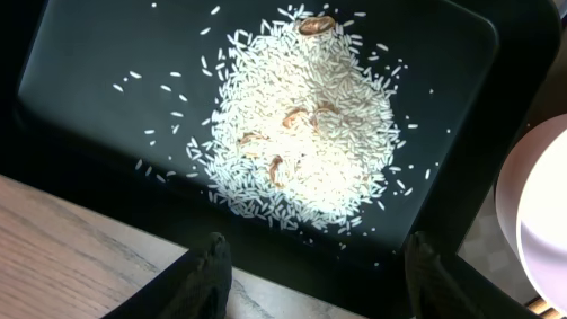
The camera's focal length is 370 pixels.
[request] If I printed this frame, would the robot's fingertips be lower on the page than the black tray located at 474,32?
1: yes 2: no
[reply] 1
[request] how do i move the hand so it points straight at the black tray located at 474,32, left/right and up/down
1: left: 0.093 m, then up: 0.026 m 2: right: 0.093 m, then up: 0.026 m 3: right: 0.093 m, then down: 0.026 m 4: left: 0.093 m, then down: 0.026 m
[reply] 2
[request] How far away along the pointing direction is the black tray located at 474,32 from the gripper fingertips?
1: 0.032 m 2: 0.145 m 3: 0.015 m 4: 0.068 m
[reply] 2
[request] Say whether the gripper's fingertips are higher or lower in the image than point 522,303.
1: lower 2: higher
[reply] 2
